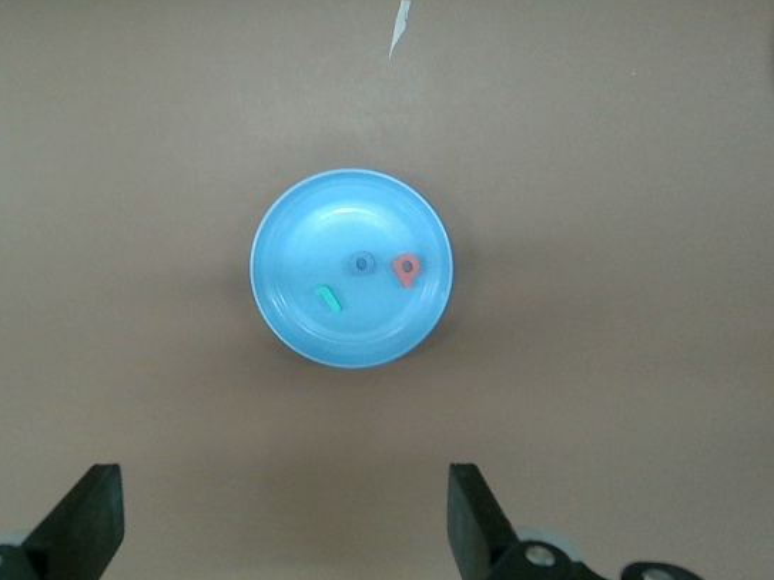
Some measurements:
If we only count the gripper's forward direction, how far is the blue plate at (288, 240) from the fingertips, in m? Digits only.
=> 0.398
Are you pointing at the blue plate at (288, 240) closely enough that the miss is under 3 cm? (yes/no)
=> no
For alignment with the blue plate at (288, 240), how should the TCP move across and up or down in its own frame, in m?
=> left: 0.024, up: 0.055
